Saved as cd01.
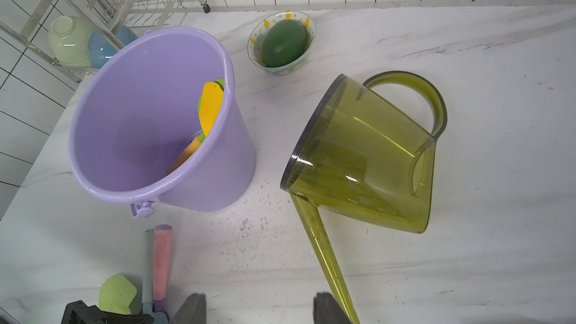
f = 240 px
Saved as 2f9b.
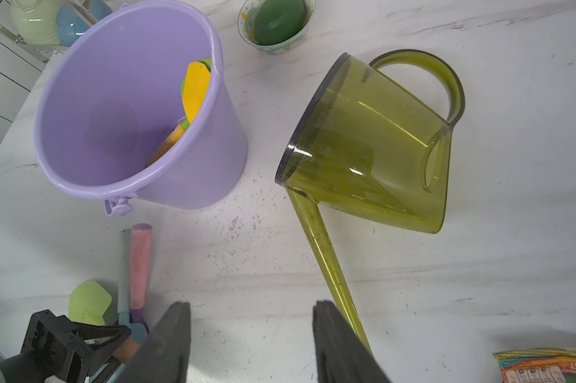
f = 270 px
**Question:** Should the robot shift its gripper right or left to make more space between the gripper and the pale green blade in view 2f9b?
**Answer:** Right

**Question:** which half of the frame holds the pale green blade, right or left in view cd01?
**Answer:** Left

